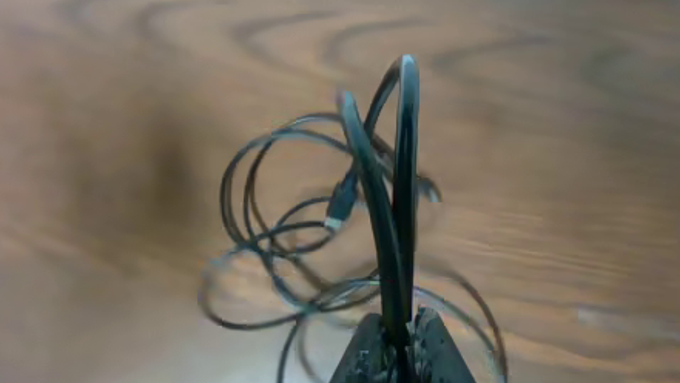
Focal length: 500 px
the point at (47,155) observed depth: 20.3 inches.
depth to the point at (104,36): 21.2 inches.
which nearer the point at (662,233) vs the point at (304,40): The point at (662,233).
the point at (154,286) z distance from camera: 18.2 inches.
